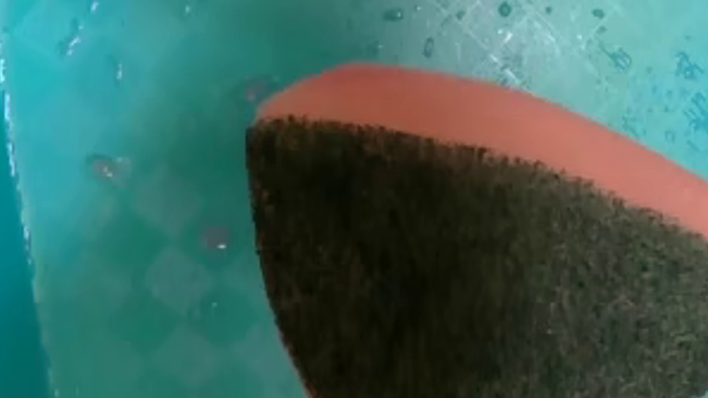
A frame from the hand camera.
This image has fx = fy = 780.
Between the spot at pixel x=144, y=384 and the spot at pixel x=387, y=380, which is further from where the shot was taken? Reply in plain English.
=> I think the spot at pixel x=144, y=384.
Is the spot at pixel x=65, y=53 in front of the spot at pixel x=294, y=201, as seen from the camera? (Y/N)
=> N
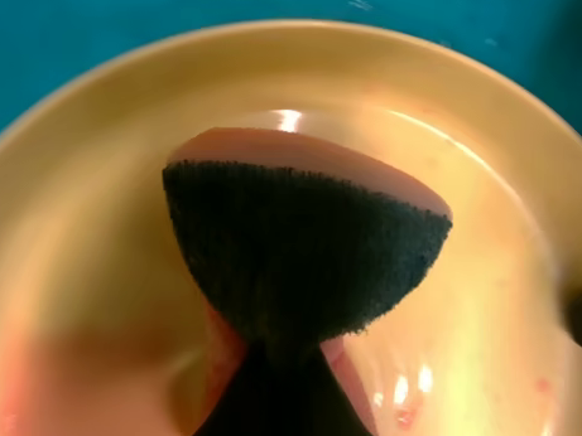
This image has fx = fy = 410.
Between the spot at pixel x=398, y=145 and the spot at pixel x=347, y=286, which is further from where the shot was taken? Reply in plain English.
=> I think the spot at pixel x=398, y=145.
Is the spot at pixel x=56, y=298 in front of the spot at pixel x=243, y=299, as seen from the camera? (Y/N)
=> N
